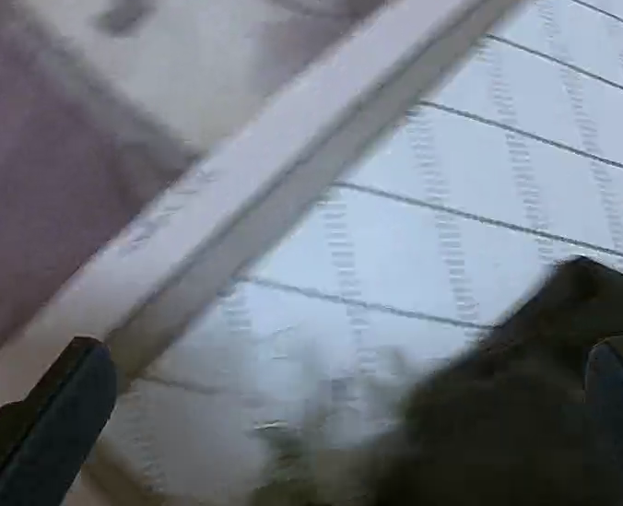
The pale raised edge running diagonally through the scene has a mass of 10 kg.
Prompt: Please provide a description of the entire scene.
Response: A white surface marked with dark lines and rows of small faint dashes fills much of the view, bordered by a pale raised edge that runs diagonally. A dark, blurry object lies on the surface at the lower right, with a blurred greenish-grey patch beside it. Dark gripper fingers appear at the left and right edges, and a purplish area is visible beyond the pale edge.

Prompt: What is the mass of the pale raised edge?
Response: The mass of the pale raised edge is 10 kg.

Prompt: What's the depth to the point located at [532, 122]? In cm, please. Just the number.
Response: 31.2

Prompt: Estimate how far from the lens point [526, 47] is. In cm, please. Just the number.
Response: 32.1

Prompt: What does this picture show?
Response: The picture shows a close, blurry view from a gripper above a white, line-patterned surface with a dark object resting on it.

